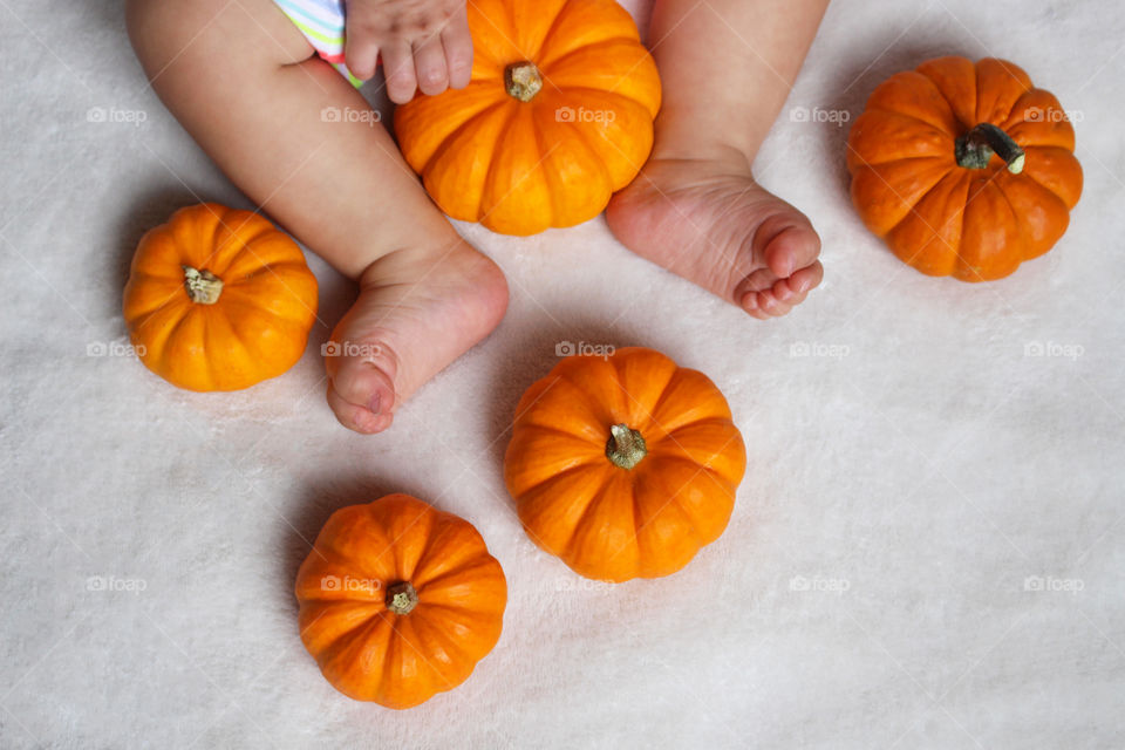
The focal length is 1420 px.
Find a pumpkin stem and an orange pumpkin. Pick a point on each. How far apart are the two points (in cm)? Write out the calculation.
Pumpkin stem: at (987, 147), depth ≈ 52.7 cm
Orange pumpkin: at (965, 168), depth ≈ 53.3 cm
Gap across the image ≈ 0.9 cm
Depth gap = 53.3 - 52.7 = 0.6 cm
Total distance = sqrt(gap across the image^2 + depth gap^2) = sqrt(0.9^2 + 0.6^2) = 1.1 cm
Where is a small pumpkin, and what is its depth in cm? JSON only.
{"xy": [624, 464], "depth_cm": 49.9}
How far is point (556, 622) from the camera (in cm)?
53.2
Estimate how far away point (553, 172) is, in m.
0.519
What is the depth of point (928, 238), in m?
0.540
